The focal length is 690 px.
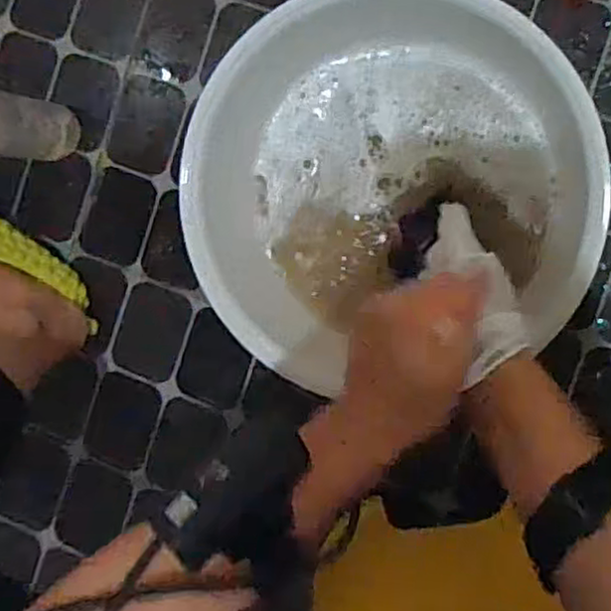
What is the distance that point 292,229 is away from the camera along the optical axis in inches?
24.80

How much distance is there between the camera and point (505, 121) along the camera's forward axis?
56.8 centimetres

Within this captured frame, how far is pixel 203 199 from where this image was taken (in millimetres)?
578

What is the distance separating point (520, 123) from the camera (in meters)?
0.563

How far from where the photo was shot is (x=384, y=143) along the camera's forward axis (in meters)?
0.600

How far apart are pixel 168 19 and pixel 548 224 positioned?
0.423 meters

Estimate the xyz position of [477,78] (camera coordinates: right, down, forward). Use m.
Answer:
(0.154, -0.204, 0.578)

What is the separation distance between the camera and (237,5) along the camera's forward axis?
647 millimetres

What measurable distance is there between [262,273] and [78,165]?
0.795 ft

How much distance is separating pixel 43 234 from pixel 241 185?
24.5 cm

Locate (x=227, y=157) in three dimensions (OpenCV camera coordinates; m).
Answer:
(-0.065, -0.132, 0.595)

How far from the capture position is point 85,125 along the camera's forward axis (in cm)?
71.5

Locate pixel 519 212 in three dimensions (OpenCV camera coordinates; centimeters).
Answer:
(18.6, -8.3, 57.2)

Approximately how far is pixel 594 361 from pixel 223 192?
364 mm

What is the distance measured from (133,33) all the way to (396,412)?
51.1 centimetres

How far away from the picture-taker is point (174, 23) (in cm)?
67.5

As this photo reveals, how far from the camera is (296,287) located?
2.070ft

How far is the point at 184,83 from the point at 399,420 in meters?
0.452
